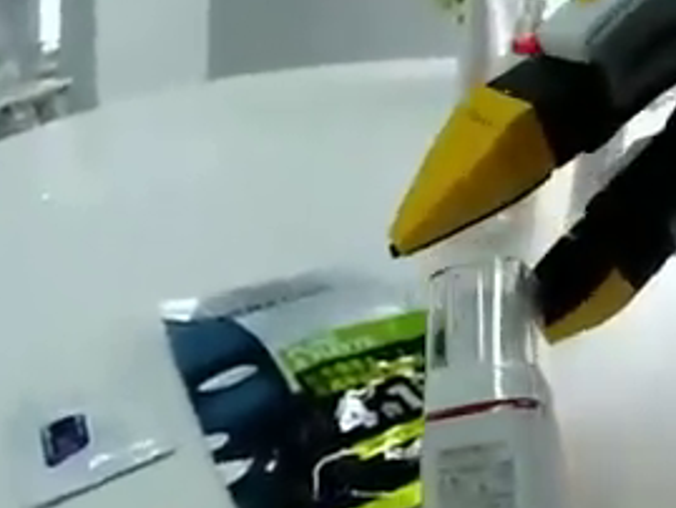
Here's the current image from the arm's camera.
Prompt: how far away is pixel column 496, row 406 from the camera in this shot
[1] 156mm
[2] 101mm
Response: [2]

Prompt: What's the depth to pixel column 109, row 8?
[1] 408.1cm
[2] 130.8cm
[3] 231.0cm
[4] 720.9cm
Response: [3]

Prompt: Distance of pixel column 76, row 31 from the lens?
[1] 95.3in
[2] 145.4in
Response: [1]

